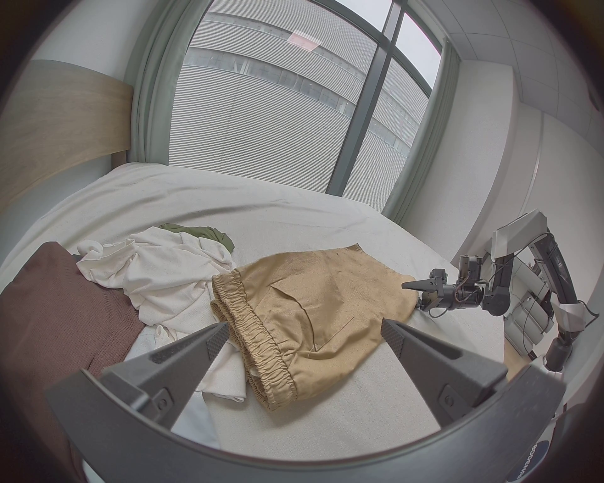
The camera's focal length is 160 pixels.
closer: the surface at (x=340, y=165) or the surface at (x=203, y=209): the surface at (x=203, y=209)
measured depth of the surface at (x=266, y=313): 6.8 in
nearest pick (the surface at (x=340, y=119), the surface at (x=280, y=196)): the surface at (x=280, y=196)
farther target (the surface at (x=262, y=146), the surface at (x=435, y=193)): the surface at (x=435, y=193)
